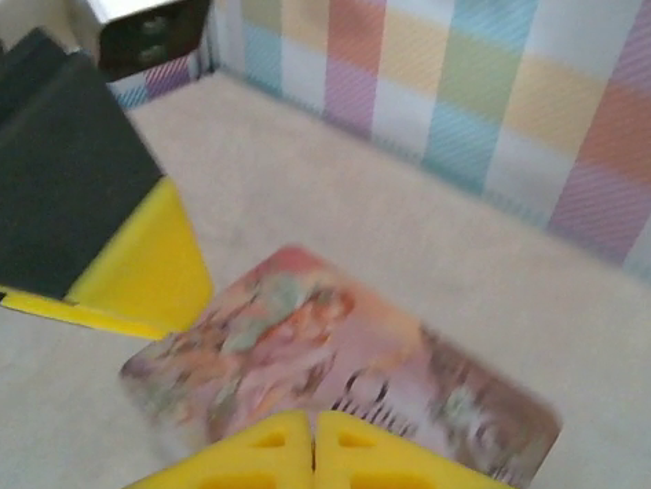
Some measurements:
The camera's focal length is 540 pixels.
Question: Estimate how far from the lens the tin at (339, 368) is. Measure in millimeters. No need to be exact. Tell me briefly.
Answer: Looks like 371 mm.

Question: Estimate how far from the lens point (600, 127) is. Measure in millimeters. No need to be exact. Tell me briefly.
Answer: Looks like 543 mm.

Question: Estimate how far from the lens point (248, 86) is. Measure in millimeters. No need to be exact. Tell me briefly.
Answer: Looks like 865 mm.

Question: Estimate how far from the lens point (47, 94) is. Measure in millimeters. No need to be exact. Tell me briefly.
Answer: Looks like 113 mm.

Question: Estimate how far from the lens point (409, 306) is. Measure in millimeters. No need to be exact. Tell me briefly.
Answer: Looks like 524 mm.

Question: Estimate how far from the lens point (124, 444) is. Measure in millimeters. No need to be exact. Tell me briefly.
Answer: Looks like 413 mm.

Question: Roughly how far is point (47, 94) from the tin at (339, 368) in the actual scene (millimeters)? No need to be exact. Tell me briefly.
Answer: About 292 mm.

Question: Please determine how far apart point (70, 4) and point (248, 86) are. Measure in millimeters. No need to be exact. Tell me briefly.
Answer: I'd say 722 mm.

